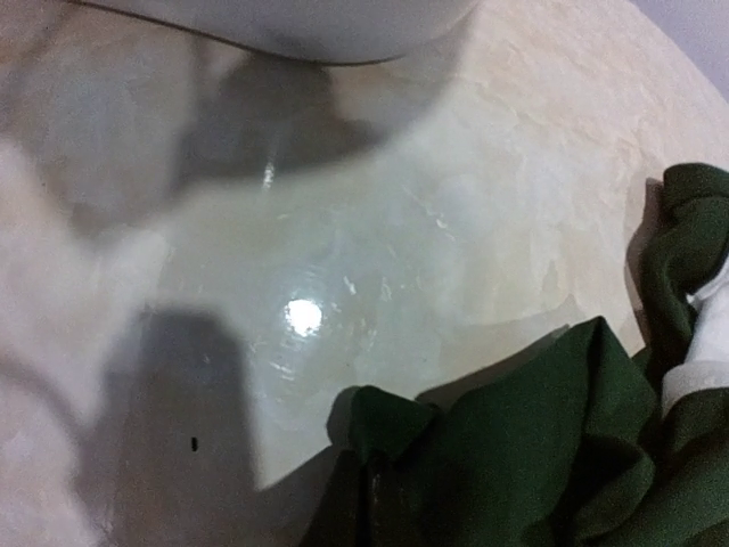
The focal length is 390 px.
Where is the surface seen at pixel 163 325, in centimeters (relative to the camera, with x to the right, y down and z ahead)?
(-5.2, 1.5, 9.3)

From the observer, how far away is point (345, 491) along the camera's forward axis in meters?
0.07

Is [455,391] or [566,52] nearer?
[455,391]

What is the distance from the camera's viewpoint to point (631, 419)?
97mm

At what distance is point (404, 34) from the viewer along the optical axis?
0.370 feet

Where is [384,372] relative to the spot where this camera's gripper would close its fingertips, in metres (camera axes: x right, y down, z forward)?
(0.006, -0.023, 0.015)

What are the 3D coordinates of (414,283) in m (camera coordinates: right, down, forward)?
(0.016, 0.005, 0.116)

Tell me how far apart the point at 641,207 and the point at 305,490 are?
19.7cm

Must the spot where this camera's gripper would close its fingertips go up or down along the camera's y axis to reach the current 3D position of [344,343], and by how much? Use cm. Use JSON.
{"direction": "up", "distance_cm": 3.2}

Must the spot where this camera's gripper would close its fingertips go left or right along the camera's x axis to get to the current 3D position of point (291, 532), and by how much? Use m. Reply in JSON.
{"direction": "left", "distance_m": 0.020}

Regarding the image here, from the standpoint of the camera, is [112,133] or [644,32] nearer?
[112,133]

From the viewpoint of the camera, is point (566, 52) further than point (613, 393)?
Yes

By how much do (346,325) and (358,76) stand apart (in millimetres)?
86

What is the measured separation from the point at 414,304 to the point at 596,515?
0.08 m

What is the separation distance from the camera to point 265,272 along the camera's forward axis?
0.10 m

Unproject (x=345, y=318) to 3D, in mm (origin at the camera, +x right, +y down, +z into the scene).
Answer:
(-4, 14, 107)

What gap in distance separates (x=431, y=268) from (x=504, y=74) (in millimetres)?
102

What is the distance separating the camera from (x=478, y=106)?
140 millimetres

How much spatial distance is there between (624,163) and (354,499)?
198 mm

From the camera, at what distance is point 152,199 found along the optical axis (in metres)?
0.10

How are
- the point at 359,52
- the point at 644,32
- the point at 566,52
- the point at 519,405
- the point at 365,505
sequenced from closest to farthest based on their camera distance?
the point at 365,505 → the point at 519,405 → the point at 359,52 → the point at 566,52 → the point at 644,32

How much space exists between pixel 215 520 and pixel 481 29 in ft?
0.71

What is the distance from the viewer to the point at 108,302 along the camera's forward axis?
89 mm

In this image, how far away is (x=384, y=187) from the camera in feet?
0.39

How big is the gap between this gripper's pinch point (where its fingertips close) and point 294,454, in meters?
0.02

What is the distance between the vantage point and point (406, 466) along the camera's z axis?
0.289 feet

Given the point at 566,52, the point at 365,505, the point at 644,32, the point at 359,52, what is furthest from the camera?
the point at 644,32
